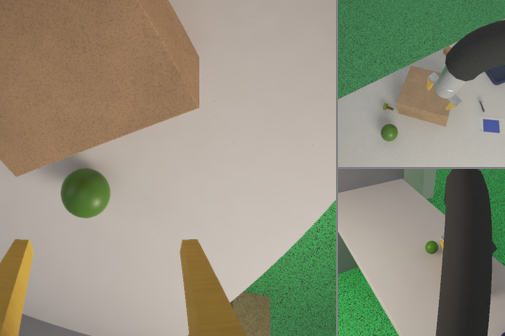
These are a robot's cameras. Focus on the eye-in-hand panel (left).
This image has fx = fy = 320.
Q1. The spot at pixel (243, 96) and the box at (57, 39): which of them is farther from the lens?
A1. the spot at pixel (243, 96)

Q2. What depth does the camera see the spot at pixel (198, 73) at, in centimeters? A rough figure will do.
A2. approximately 23 centimeters

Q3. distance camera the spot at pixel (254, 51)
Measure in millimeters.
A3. approximately 255 millimeters

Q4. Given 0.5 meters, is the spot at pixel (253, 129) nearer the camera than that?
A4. yes

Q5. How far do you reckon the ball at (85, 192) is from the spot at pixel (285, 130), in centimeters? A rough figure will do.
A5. approximately 21 centimeters

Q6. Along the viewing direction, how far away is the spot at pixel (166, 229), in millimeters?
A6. approximately 427 millimeters

